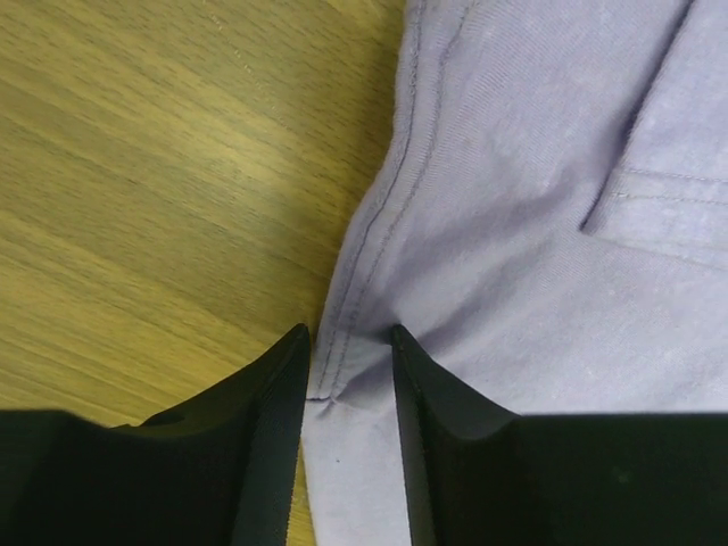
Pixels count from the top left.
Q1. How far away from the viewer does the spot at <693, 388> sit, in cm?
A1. The camera is 15.7 centimetres from the spot at <693, 388>.

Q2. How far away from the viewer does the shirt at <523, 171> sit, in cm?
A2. The camera is 12.1 centimetres from the shirt at <523, 171>.

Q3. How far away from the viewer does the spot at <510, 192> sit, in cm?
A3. The camera is 12.4 centimetres from the spot at <510, 192>.

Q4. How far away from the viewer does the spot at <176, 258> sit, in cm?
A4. The camera is 14.0 centimetres from the spot at <176, 258>.

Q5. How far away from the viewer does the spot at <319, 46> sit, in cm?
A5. The camera is 11.0 centimetres from the spot at <319, 46>.

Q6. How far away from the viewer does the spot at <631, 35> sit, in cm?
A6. The camera is 10.5 centimetres from the spot at <631, 35>.

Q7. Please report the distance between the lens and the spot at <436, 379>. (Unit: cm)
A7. The depth is 9.5 centimetres.

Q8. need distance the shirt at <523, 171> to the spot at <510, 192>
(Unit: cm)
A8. Roughly 0.7 centimetres.

